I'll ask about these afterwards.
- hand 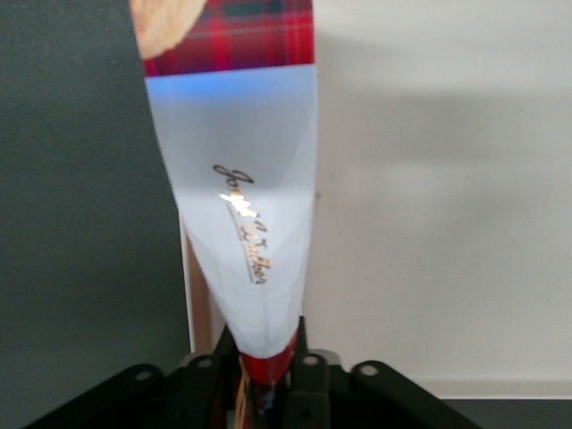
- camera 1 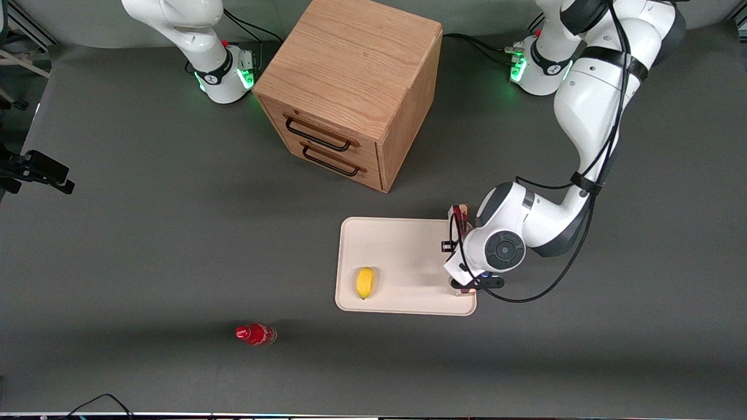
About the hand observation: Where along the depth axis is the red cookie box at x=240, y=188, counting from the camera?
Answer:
81 mm
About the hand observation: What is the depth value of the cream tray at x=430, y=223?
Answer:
189 mm
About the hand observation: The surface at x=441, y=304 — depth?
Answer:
210 mm
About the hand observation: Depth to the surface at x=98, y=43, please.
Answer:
149 mm
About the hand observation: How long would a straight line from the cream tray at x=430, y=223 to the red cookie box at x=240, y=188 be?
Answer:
140 mm
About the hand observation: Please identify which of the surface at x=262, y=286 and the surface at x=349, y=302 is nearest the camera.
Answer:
The surface at x=262, y=286
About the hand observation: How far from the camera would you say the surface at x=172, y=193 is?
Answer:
176 mm
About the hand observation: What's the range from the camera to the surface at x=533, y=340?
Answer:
223 mm
